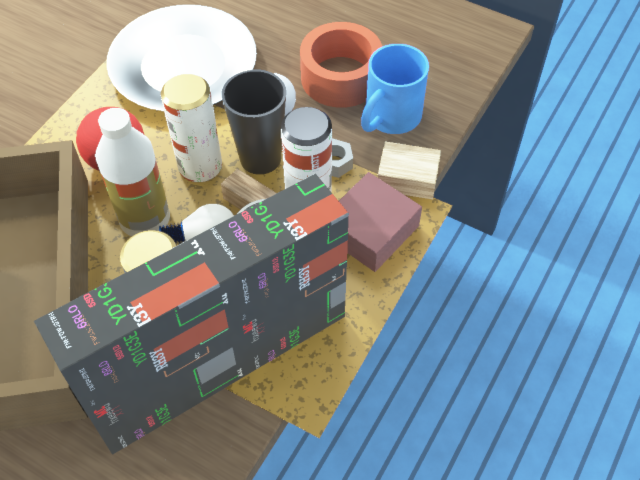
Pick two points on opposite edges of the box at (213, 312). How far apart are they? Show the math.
True span ≈ 27.1 cm
Opposite edges: (71, 388), (347, 242)
Span in pixels = √((347 − 71)² + (388 − 242)²) = 312 px
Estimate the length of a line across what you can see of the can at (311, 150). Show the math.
True span ≈ 5.0 cm
Opposite edges: (283, 150), (331, 150)
Span in pixels = 331 − 283 = 48 px
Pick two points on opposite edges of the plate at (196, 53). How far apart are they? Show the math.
True span ≈ 19.1 cm
Opposite edges: (107, 67), (254, 45)
Span in pixels = √((254 − 107)² + (67 − 45)²) = 149 px
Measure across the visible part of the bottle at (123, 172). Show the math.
True span ≈ 5.7 cm
Opposite edges: (103, 179), (156, 162)
Span in pixels = √((156 − 103)² + (179 − 162)²) = 56 px
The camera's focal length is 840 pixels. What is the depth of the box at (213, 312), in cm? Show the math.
Depth = focal length × true span ÷ span in pixels = 840 × 27.1 ÷ 312 = 73.0 cm
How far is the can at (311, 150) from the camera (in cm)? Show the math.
Depth = focal length × true span ÷ span in pixels = 840 × 5.0 ÷ 48 = 87.5 cm
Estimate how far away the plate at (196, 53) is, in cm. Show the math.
Depth = focal length × true span ÷ span in pixels = 840 × 19.1 ÷ 149 = 107.7 cm
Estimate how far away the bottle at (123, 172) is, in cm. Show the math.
Depth = focal length × true span ÷ span in pixels = 840 × 5.7 ÷ 56 = 85.5 cm
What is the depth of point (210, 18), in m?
1.13
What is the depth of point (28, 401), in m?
0.78
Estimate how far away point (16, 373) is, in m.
0.86
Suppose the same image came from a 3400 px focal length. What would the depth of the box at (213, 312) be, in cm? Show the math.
Depth = focal length × true span ÷ span in pixels = 3400 × 27.1 ÷ 312 = 295.3 cm
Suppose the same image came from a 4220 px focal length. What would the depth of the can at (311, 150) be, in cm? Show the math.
Depth = focal length × true span ÷ span in pixels = 4220 × 5.0 ÷ 48 = 439.6 cm
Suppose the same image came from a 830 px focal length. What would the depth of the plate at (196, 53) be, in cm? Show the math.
Depth = focal length × true span ÷ span in pixels = 830 × 19.1 ÷ 149 = 106.4 cm
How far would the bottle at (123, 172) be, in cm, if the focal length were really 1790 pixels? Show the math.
Depth = focal length × true span ÷ span in pixels = 1790 × 5.7 ÷ 56 = 182.2 cm
